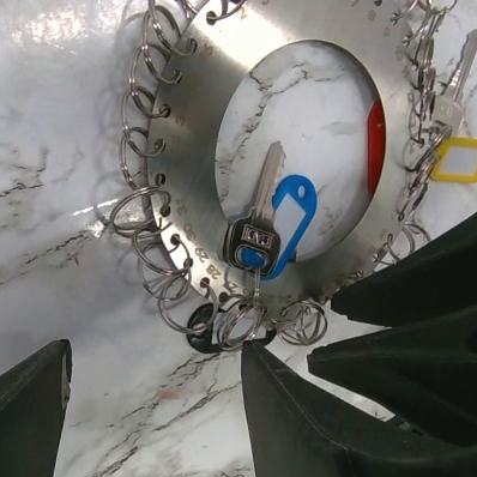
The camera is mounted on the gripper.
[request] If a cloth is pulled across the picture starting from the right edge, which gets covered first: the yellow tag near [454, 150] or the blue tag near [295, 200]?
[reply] The yellow tag.
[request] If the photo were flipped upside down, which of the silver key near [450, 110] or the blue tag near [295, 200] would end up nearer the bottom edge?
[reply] The silver key.
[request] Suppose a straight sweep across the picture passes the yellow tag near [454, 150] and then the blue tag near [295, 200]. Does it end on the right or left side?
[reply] Left.
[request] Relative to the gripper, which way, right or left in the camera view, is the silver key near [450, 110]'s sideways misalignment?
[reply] Right.
